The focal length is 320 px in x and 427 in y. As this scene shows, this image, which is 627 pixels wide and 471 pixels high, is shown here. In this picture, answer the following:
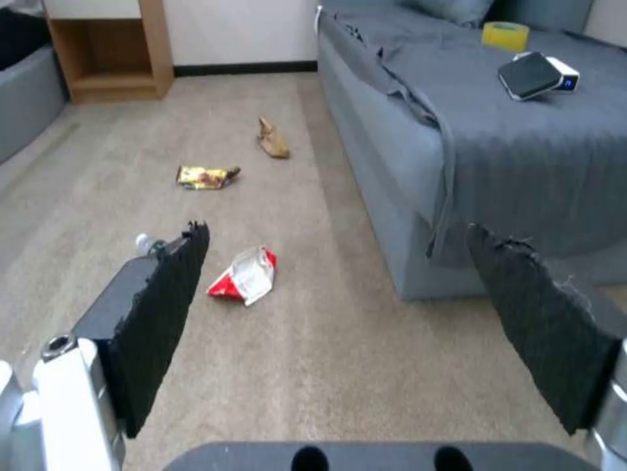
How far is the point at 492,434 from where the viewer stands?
514mm

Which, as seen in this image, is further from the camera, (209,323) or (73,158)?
(73,158)

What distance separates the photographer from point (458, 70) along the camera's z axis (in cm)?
71.3

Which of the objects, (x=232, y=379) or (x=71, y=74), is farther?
(x=71, y=74)

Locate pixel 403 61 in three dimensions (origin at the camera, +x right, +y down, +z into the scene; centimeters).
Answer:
(20.9, -31.1, 75.1)

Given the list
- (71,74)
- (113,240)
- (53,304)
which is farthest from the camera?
(71,74)

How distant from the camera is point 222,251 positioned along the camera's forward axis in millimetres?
806

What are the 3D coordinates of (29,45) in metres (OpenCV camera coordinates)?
(-1.176, -0.593, 1.306)

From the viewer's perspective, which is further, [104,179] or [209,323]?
[104,179]

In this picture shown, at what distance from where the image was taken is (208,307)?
68.5 cm

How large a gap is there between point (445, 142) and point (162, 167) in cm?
94.3

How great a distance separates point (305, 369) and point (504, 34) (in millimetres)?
863

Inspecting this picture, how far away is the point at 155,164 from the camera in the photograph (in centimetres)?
110.6

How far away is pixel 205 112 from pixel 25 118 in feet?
2.12

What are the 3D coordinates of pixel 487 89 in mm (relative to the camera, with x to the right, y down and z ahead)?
(341, -218, 625)

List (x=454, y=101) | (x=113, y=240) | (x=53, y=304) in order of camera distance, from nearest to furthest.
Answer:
(x=454, y=101) < (x=53, y=304) < (x=113, y=240)

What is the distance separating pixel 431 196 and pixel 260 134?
83.9cm

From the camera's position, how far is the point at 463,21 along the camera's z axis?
1.10 metres

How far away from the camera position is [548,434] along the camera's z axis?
1.685 feet

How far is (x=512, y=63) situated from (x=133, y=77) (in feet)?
5.26

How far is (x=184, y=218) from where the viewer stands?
35.35 inches

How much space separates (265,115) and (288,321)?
0.95m

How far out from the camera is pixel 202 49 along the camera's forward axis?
176.6 cm
